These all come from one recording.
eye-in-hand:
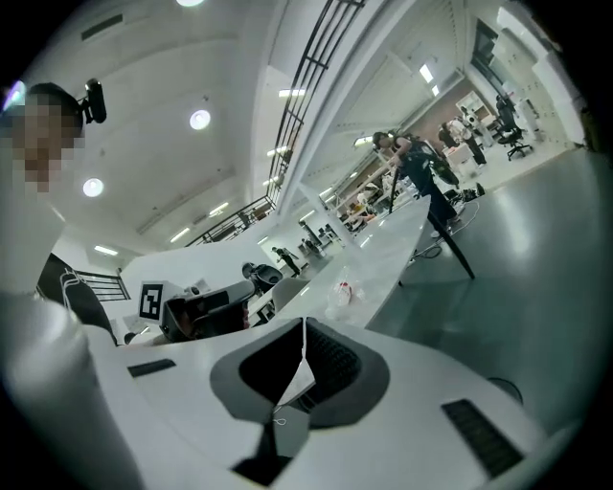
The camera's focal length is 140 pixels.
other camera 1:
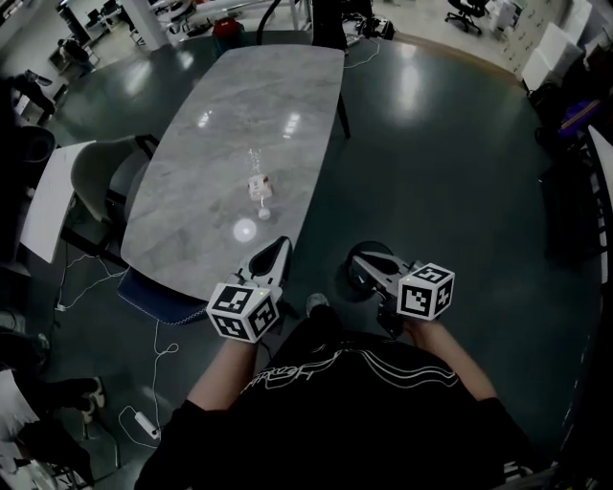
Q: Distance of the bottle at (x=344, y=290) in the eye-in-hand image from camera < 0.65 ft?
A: No
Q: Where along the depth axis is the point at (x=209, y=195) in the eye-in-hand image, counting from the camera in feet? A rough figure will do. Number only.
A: 20
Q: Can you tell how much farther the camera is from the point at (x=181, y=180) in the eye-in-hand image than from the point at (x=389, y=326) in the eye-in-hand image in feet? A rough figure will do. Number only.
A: 11
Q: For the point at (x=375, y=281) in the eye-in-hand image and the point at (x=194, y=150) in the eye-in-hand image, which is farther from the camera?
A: point at (x=194, y=150) in the eye-in-hand image
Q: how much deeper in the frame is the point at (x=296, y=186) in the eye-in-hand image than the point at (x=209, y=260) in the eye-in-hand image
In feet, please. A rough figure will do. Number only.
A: 2
